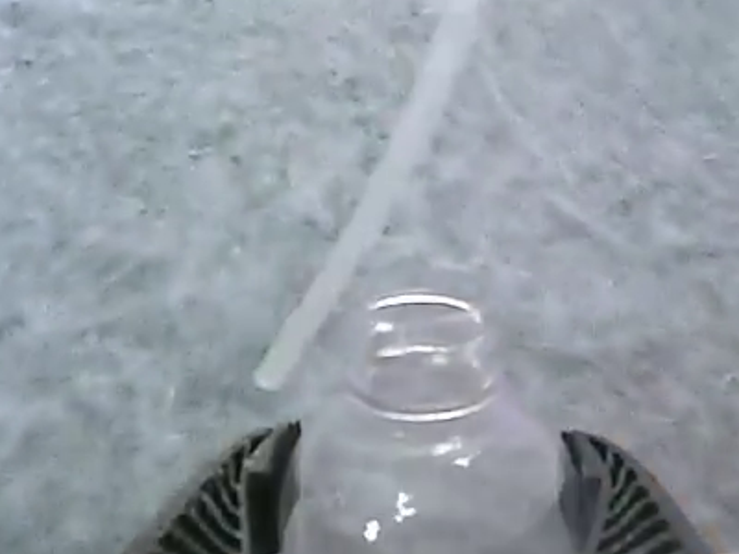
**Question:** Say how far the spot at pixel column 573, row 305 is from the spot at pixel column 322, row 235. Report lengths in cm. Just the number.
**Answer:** 8.3

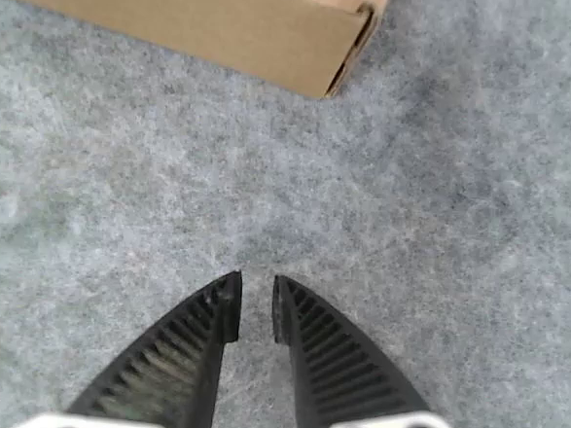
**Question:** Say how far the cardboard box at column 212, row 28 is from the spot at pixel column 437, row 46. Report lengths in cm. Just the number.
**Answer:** 9.2

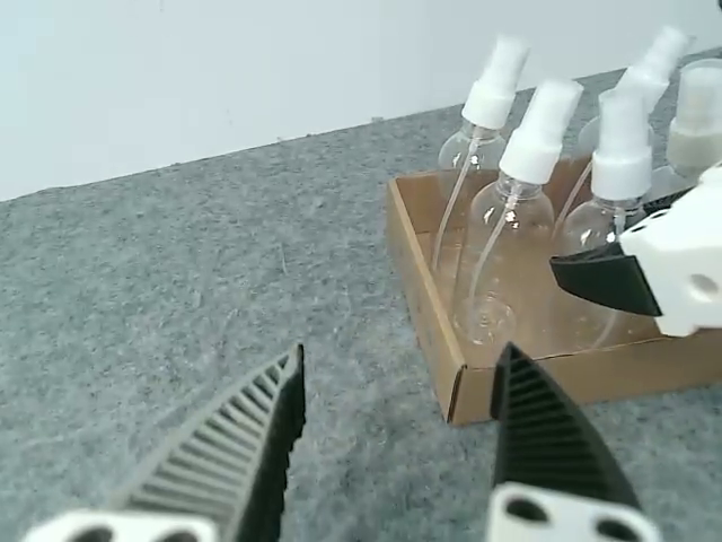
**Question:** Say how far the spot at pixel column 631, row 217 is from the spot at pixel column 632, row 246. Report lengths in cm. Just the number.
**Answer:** 6.8

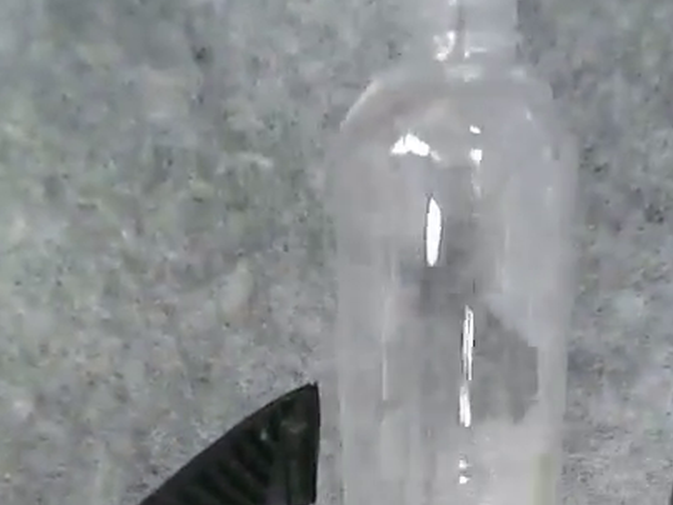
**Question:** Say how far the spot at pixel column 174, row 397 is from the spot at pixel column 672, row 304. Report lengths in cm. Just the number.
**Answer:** 10.8

